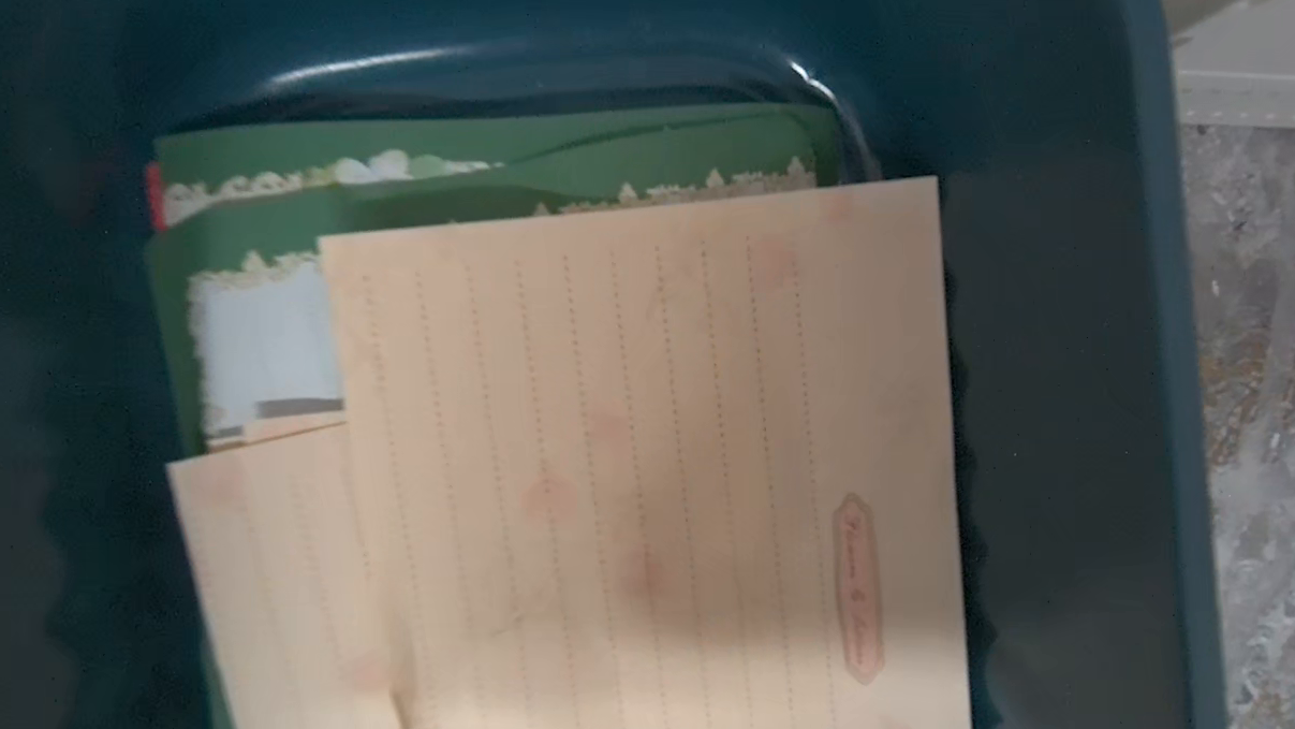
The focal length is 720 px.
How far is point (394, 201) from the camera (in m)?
0.126
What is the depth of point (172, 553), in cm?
12.3
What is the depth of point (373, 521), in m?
0.121
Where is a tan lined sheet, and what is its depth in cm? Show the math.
Position in the image: (648, 398)
Edge pixels: (411, 643), (958, 590)
Size in pixels = √((958 - 411)² + (643 - 590)²) = 550 px
Physical size ≈ 10.0 cm
Distance = focal length × physical size / size in pixels = 720 × 10.0 / 550 = 13.1 cm
